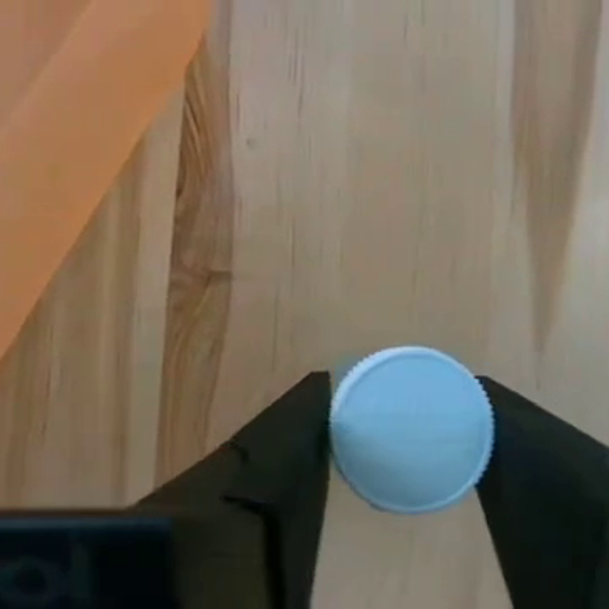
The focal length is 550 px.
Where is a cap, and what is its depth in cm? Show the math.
Location: (410, 415)
Edges: (411, 347), (411, 513)
Size in the image = 513 - 347 = 166 px
True size ~ 2.8 cm
Depth = focal length * true size / size in the image = 550 * 2.8 / 166 = 9.3 cm
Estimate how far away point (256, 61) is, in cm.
15.2
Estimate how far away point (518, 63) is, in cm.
17.2
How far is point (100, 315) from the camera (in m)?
0.14
